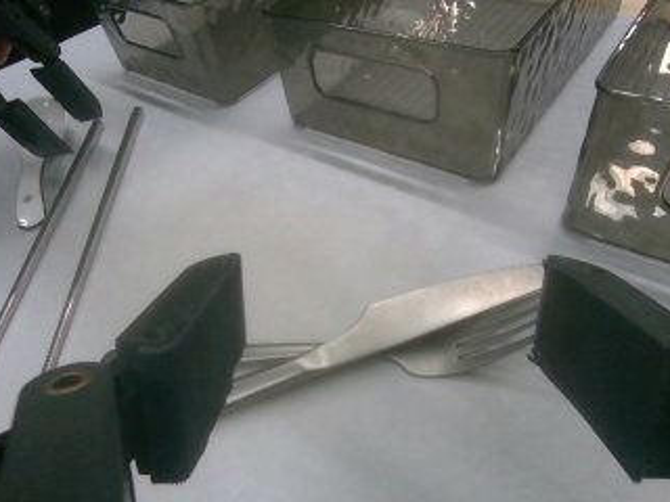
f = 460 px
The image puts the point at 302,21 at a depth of 25.0 cm.
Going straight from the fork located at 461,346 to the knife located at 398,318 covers 2.9 cm.
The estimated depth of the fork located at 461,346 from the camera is 18.8 cm.
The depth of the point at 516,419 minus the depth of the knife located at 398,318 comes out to -3.2 cm.
